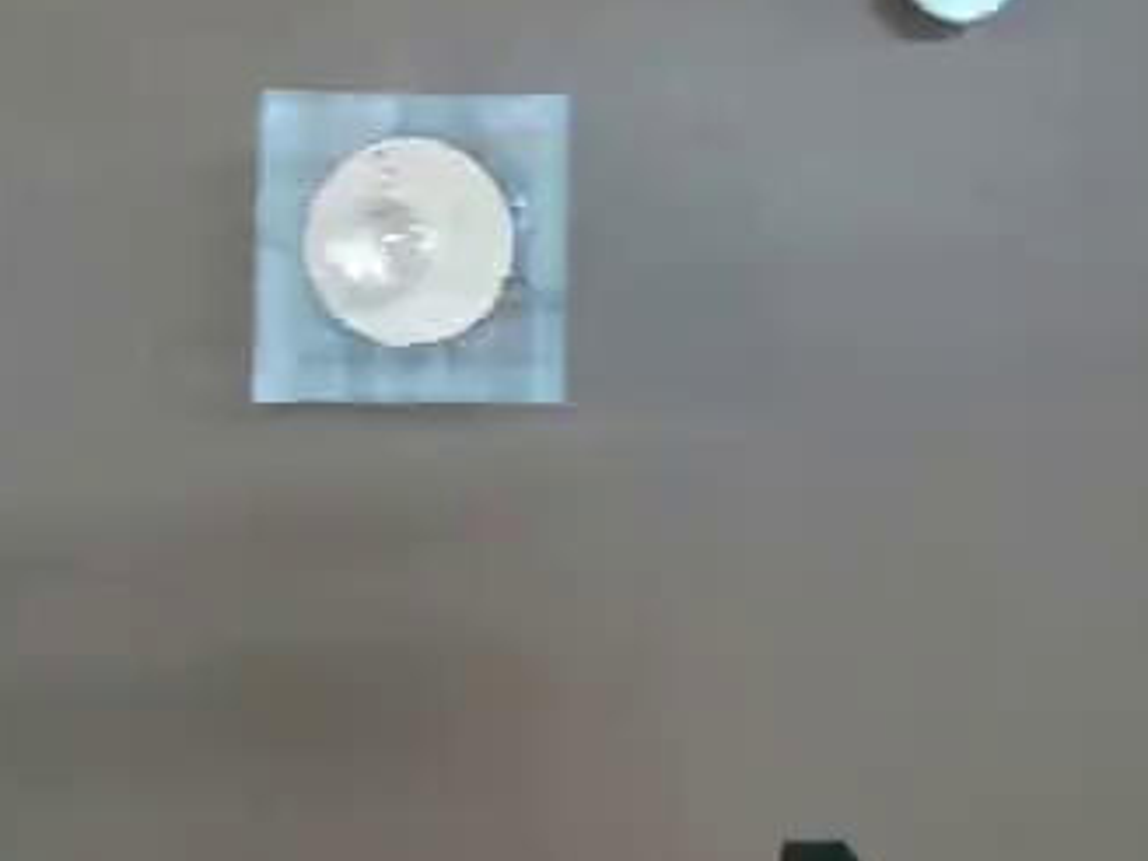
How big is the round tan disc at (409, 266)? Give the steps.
Physical size ≈ 8.3 cm
Edge pixels: (409, 138), (409, 344)
Size in the image = 344 − 138 = 206 px
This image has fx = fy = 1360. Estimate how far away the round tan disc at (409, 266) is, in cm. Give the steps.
Distance from the camera = focal length × physical size / size in the image = 1360 × 8.3 / 206 = 54.8 cm
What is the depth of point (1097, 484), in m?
0.660
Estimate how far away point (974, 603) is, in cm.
66.7
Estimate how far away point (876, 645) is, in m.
0.671
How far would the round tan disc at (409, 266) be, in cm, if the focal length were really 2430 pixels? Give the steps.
Distance from the camera = focal length × physical size / size in the image = 2430 × 8.3 / 206 = 97.9 cm
